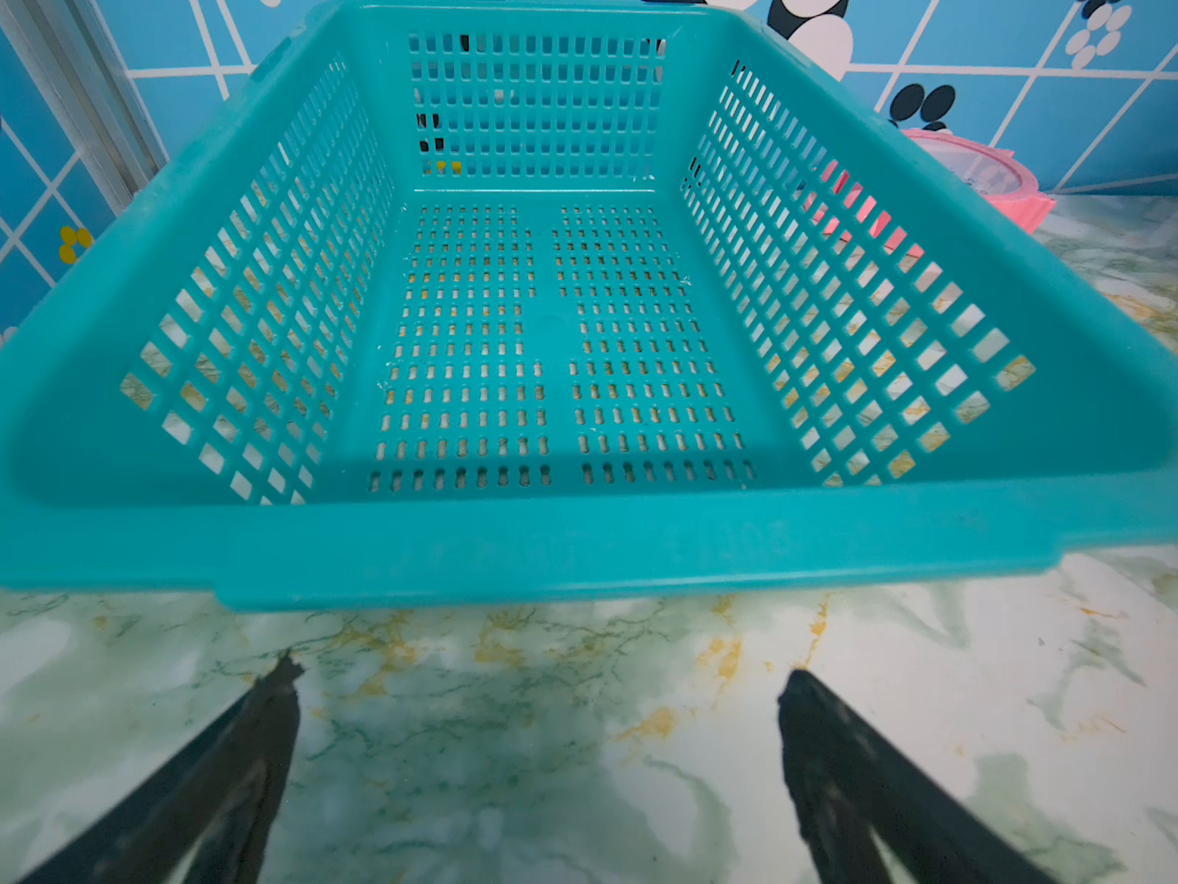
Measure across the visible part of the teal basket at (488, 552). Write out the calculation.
Real size ~ 27.1 cm
Edges: (30, 315), (1079, 276)
Size in pixels = sqrt((1079 - 30)**2 + (315 - 276)**2) = 1050 px
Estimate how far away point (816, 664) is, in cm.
17.1
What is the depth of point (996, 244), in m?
0.148
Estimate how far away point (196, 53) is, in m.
0.343
